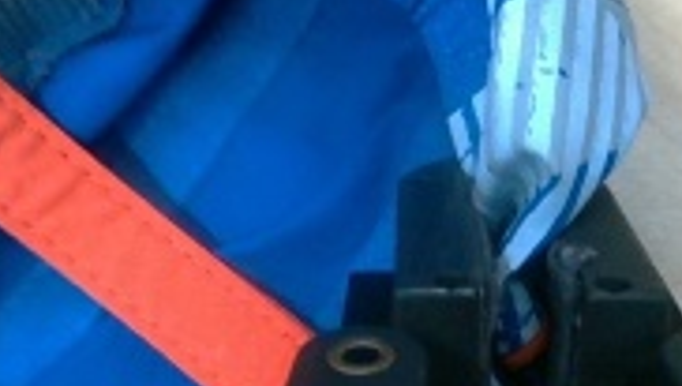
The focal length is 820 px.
> I'm checking: point (234, 178) further than 21 cm from the camera?
No.
> Does the orange strap located at (73, 211) lie beyond 20 cm of the camera?
No.
> What's the camera depth reading for point (148, 237), in centimetres?
9.0 cm.
> Give me the depth of point (342, 155). (in centimetres)
10.4 cm.
> Between point (533, 271) and point (342, 155), how far is it, in centimetres?
3.0 cm.
> Depth of point (518, 13) from the viewer, in centimetres?
8.1 cm.
> Relative to the camera, is point (533, 271) nearer than point (192, 35)?
Yes.
